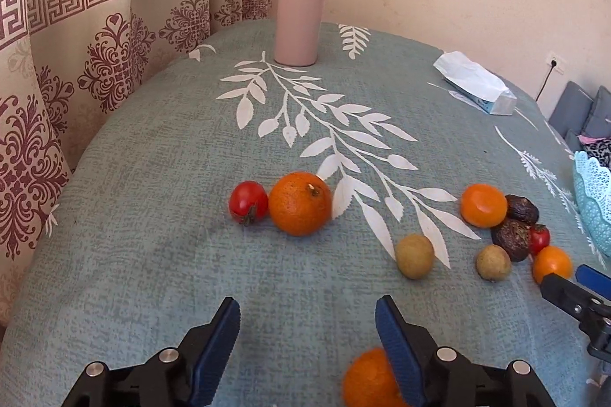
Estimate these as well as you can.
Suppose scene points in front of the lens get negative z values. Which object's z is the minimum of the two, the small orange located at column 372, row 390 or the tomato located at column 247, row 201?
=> the tomato
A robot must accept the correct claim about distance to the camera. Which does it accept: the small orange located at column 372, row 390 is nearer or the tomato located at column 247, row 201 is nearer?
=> the small orange is nearer
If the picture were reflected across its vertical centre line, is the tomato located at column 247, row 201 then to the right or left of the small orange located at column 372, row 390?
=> right
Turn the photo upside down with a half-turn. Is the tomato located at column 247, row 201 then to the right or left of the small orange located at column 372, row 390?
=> right
